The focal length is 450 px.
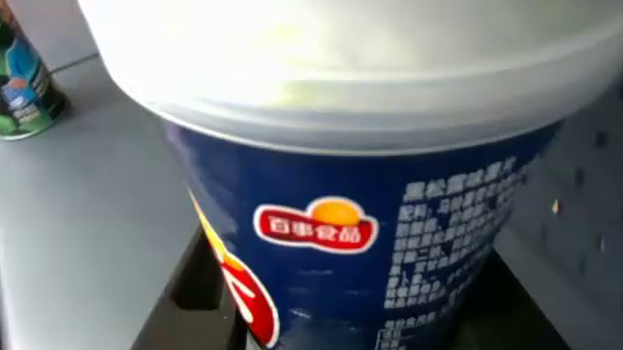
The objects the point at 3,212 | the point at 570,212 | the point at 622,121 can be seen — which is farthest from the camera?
the point at 3,212

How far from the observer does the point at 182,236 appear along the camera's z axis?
0.280m

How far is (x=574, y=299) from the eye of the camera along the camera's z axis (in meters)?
0.238

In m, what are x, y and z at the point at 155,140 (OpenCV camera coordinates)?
(-0.120, -0.026, 0.341)

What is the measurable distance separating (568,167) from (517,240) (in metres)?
0.058

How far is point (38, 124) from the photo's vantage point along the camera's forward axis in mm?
353

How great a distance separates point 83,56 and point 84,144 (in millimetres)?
137

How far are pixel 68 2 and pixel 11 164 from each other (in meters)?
0.285

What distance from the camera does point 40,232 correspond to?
0.287m

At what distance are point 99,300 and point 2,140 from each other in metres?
0.193

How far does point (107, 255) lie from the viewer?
27.3cm

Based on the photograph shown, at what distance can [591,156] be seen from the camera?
215mm

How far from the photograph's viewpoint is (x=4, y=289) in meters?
0.259

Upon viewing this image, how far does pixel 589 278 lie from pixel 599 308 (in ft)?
0.051

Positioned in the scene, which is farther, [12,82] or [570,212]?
[12,82]

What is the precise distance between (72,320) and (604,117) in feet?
0.945

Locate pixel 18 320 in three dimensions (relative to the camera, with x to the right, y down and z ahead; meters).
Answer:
(-0.167, 0.083, 0.245)

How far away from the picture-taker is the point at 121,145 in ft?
1.116

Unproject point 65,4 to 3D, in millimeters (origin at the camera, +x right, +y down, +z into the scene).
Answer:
(-290, -201, 525)

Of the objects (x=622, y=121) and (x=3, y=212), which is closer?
(x=622, y=121)

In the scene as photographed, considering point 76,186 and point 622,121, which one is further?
point 76,186

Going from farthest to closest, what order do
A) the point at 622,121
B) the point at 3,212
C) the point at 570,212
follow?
the point at 3,212
the point at 570,212
the point at 622,121

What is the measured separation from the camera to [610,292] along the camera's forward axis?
228 mm
